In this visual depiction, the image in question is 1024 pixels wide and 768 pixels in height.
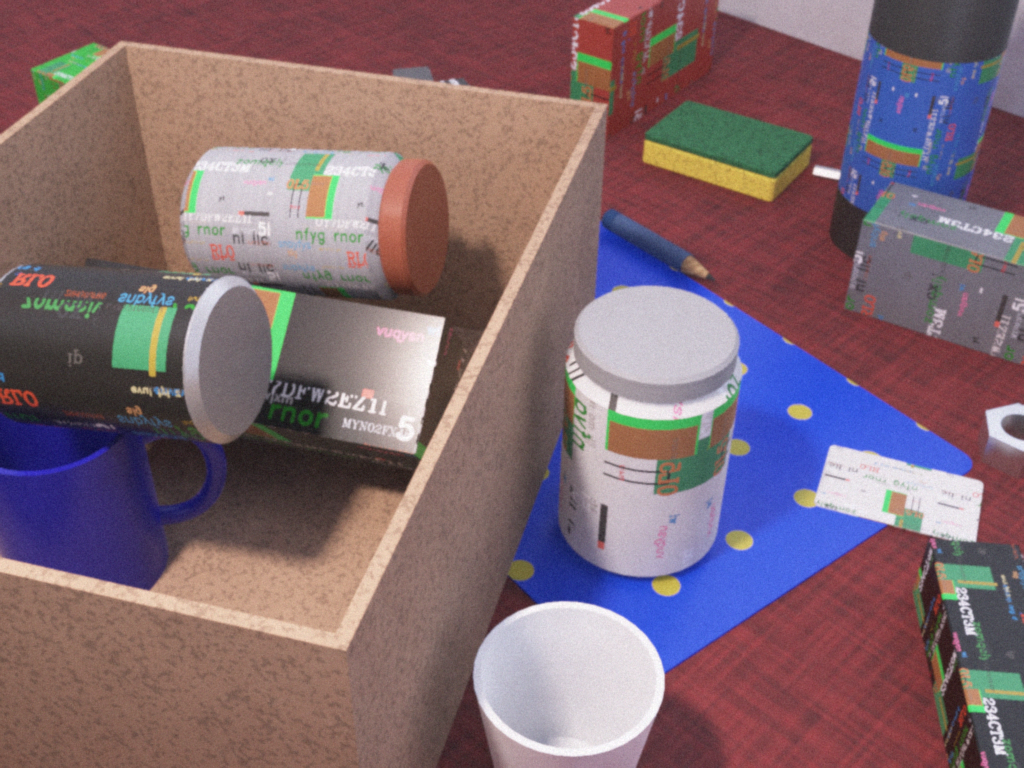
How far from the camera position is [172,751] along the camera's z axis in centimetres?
45.7

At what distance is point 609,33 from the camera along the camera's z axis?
971 millimetres

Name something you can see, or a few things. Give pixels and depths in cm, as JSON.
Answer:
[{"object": "jar", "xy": [647, 429], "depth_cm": 57.7}, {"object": "card", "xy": [900, 494], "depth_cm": 69.5}]

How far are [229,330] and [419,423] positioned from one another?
127 millimetres

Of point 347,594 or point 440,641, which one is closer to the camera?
point 440,641

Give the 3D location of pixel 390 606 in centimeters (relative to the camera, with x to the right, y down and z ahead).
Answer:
(-4.2, 7.7, 43.3)

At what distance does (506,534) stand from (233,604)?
0.141 metres

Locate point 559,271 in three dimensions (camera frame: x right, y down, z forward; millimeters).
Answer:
(24, -58, 639)

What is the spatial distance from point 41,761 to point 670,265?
0.534 metres

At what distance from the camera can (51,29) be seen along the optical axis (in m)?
1.191

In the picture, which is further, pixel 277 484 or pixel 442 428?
pixel 277 484

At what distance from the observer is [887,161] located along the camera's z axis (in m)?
0.834

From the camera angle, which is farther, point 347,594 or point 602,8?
point 602,8

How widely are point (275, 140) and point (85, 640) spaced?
40.9cm

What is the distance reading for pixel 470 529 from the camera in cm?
53.9

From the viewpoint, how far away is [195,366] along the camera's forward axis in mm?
516

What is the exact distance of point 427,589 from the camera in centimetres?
48.2

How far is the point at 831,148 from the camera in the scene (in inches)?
40.16
